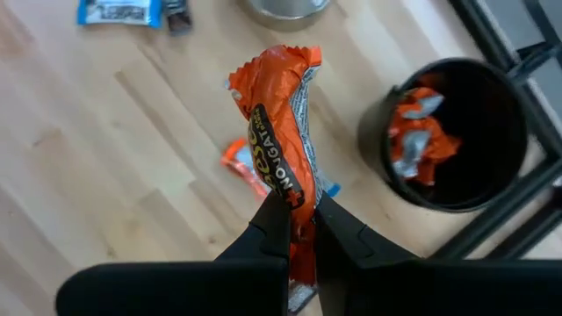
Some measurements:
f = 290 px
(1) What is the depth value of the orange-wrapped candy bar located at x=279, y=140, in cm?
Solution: about 9.2 cm
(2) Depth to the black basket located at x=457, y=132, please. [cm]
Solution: about 34.6 cm
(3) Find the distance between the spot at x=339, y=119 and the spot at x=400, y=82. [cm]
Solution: about 9.7 cm
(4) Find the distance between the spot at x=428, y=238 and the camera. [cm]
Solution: about 38.9 cm
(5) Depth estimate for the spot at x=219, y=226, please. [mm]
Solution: about 355 mm
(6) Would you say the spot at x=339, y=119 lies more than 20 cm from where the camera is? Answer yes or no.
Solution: yes
